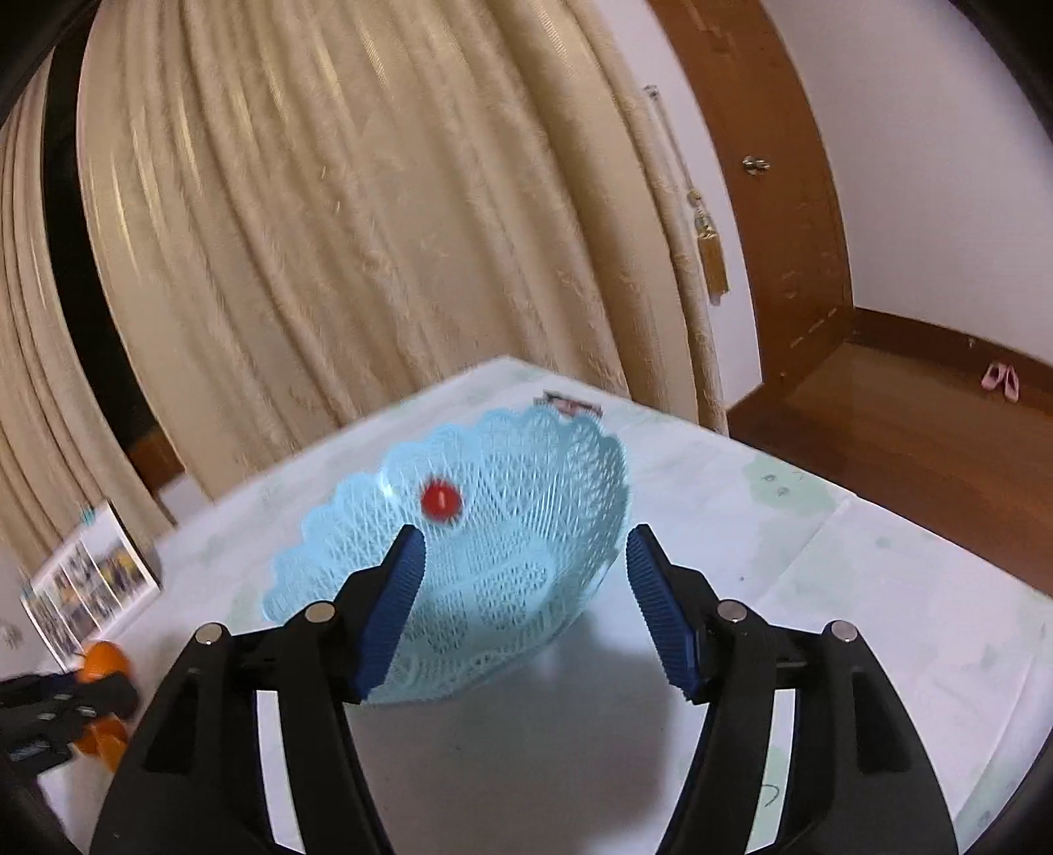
**Question:** Is the breadth of the red tomato at (440, 500) smaller than 2 inches?
**Answer:** yes

**Question:** Who's farther from the camera here, the blue basket or the red tomato at (440, 500)?
**Answer:** the red tomato

